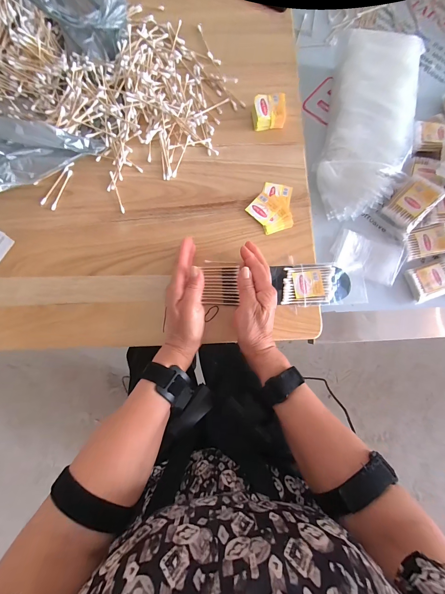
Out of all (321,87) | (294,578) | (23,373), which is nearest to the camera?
(294,578)

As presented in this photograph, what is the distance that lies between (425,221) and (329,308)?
0.21 m

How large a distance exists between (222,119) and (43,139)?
10.85 inches

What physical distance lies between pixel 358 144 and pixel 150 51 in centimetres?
37.5

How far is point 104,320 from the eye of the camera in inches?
15.69

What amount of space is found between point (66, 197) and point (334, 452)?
1.634 ft

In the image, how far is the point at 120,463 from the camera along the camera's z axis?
9.80 inches

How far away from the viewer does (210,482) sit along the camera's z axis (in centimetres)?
28.7

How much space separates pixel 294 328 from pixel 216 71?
1.469ft

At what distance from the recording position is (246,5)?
48.7cm

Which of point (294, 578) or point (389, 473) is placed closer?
point (294, 578)

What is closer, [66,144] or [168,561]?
[168,561]

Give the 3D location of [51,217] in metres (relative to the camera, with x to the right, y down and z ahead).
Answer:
(-0.269, -0.125, 0.414)

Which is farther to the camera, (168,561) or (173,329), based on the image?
(173,329)

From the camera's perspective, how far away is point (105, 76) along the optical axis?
421 mm

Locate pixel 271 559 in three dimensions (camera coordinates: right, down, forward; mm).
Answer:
(30, 160, 161)

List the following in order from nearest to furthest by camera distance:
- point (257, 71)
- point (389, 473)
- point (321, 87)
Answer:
point (389, 473) < point (257, 71) < point (321, 87)

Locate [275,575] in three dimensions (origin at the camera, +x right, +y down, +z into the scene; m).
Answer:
(0.031, 0.161, 0.152)

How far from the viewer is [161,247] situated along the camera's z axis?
41.2cm

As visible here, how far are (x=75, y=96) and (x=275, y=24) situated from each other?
0.37m

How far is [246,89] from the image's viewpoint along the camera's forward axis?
446 mm

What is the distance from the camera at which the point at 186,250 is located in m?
0.36

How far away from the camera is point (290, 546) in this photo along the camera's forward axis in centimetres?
16.9
